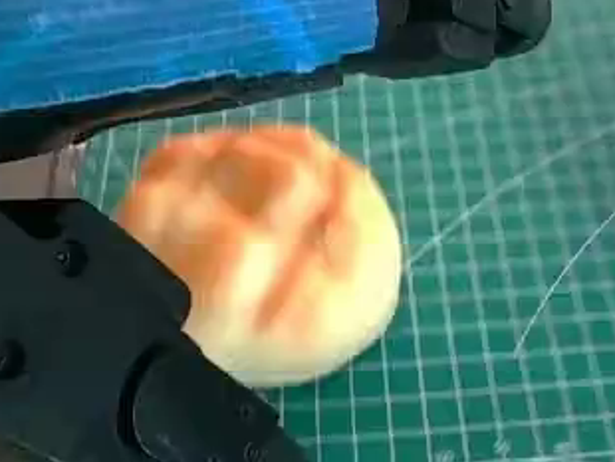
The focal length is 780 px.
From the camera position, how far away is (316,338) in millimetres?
200

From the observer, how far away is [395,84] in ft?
0.928

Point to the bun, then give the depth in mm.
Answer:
[264, 248], 197 mm

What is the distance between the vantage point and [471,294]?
239 millimetres

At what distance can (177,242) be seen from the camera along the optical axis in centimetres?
19.9

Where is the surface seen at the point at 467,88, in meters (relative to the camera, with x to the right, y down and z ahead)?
(0.059, -0.053, 0.281)

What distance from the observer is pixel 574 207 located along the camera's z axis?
0.824 ft

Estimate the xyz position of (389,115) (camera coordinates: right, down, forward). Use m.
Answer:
(0.030, -0.041, 0.276)

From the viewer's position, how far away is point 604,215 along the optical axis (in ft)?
0.817

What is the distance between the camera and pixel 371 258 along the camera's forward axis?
8.23 inches

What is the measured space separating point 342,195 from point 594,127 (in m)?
0.112

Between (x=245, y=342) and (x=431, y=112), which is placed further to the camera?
(x=431, y=112)

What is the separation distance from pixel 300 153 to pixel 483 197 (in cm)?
7.5

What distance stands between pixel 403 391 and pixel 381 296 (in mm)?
31

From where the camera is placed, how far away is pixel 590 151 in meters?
0.262

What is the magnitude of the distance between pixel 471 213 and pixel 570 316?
1.84 inches
